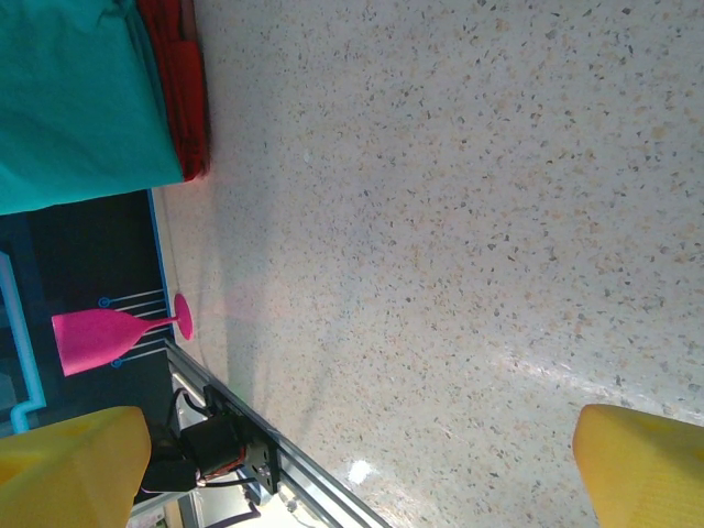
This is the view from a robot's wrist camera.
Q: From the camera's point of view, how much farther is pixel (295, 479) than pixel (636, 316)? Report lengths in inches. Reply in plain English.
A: Approximately 11.2 in.
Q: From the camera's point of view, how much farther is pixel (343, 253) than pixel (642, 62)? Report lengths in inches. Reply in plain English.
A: Approximately 6.3 in.
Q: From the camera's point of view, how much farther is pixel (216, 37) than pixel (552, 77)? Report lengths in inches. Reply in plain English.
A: Approximately 9.1 in.
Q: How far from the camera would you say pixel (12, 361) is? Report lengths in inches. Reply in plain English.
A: Maybe 25.7 in.
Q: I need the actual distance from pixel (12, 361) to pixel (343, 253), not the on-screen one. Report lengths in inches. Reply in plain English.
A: Roughly 25.0 in.
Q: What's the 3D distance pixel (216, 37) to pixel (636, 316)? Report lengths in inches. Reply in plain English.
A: 16.4 in
